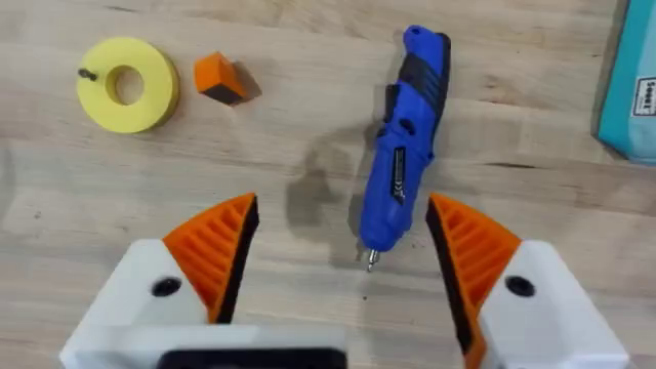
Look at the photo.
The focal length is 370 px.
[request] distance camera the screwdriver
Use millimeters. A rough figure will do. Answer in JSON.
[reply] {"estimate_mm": 327}
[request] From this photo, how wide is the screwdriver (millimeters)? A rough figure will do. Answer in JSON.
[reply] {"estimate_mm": 53}
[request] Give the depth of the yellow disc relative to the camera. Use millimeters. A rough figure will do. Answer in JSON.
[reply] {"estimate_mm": 361}
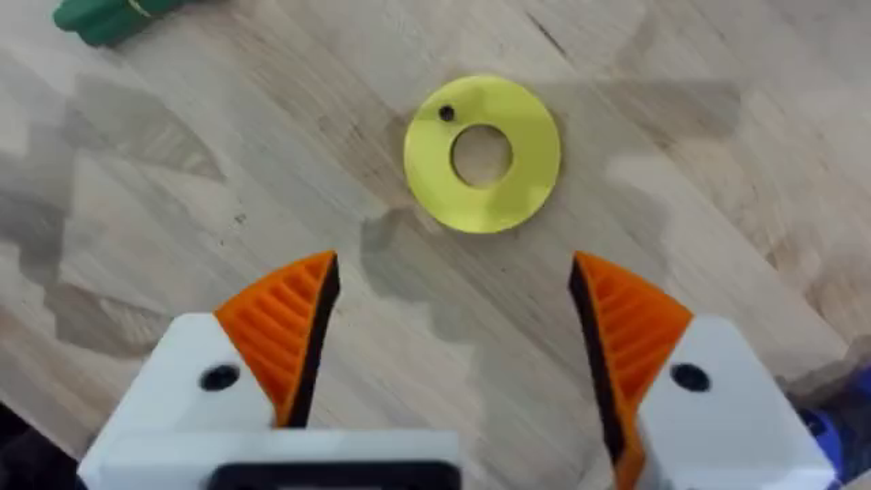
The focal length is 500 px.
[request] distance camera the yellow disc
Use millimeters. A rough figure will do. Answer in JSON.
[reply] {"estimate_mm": 295}
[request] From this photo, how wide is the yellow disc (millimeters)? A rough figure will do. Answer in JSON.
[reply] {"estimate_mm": 88}
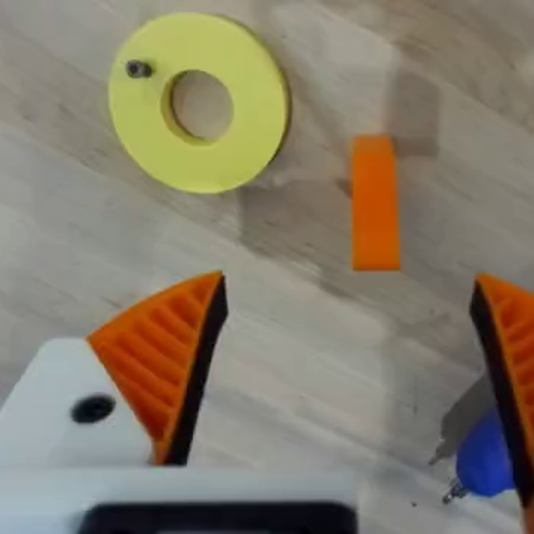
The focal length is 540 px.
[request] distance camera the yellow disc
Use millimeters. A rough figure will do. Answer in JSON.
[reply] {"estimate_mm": 284}
